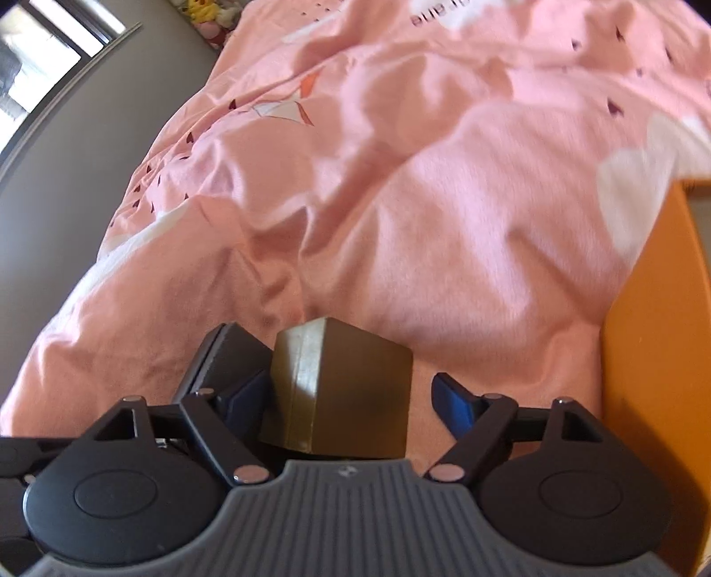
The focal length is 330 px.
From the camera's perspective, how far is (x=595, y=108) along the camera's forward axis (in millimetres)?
133

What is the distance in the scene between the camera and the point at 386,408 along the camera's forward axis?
132mm

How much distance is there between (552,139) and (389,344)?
144 millimetres

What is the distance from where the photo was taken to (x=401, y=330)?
0.16 metres

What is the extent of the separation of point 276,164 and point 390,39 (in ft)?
0.86

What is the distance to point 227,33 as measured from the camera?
126.8cm

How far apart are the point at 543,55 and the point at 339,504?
13.38 inches

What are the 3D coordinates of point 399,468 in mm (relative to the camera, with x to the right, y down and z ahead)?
(10, 32, 57)

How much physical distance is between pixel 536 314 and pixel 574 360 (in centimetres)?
3.2

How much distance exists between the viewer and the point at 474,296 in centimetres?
15.1

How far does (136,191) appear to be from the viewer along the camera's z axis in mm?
381

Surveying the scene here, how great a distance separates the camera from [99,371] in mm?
160

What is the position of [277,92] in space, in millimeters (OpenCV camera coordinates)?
(-83, -241, 327)

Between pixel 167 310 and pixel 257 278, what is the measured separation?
62 millimetres

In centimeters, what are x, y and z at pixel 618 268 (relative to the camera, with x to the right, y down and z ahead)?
(13.1, -1.5, 12.3)

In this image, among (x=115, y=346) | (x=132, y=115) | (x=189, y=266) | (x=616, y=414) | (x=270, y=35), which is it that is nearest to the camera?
(x=616, y=414)

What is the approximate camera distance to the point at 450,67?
21.9 cm

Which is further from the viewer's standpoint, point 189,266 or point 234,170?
point 234,170

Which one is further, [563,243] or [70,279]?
[70,279]

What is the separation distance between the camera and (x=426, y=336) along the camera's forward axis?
0.16 meters

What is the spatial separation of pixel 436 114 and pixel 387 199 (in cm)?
9.3

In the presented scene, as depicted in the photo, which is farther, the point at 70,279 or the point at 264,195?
the point at 70,279

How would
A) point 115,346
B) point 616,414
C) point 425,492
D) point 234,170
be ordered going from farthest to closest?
point 234,170
point 115,346
point 616,414
point 425,492
